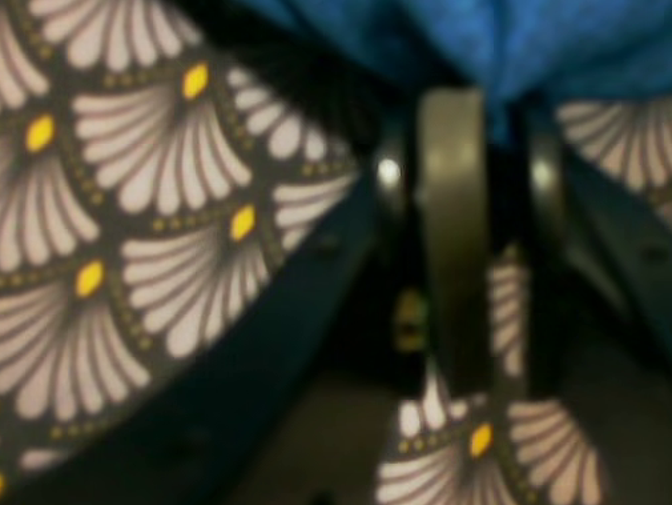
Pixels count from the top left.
point (387, 109)/point (662, 280) closer to camera - Point (662, 280).
line length point (662, 280) to point (149, 225) - 9.8 cm.
point (387, 109) ↔ point (632, 60) distance - 4.8 cm.
camera range to point (377, 192) - 9.6 cm.
point (149, 225) vs point (632, 60) closest - Point (632, 60).
line length point (276, 119) to point (377, 192) - 5.0 cm.
distance from camera to point (639, 129) - 13.0 cm.
sensor-to-point (276, 119) distance - 14.0 cm.
